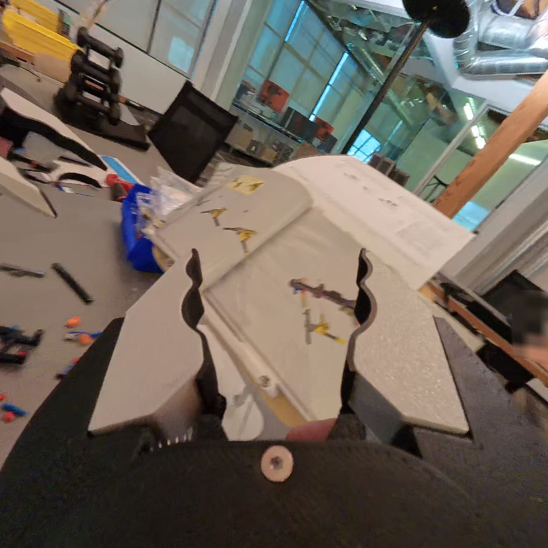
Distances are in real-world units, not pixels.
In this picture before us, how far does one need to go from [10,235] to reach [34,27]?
5.050ft

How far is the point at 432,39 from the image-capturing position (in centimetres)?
286.2

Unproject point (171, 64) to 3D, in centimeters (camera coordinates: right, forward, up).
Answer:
(-164.0, 445.9, 339.2)

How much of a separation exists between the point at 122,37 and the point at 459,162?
4999mm

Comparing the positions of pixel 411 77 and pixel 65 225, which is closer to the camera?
pixel 65 225

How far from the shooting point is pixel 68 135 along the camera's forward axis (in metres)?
0.301

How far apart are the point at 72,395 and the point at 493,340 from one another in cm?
162.6

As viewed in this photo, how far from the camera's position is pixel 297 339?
30.4 centimetres

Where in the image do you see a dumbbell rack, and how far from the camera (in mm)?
(96,80), 1051 mm

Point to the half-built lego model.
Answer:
(12, 335)

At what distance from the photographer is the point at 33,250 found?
0.487 meters

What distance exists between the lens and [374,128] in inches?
173.84

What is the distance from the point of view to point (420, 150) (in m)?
3.880

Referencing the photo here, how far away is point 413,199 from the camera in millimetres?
476

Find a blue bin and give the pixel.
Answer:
[136,228]

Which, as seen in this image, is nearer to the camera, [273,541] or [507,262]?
[273,541]

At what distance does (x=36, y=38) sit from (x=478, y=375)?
2072mm

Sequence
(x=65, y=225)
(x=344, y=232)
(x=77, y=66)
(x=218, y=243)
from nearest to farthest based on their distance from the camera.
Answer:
(x=218, y=243) < (x=344, y=232) < (x=65, y=225) < (x=77, y=66)

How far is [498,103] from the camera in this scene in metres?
3.116

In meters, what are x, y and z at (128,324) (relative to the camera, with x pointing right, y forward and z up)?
(-0.045, 0.085, -0.016)
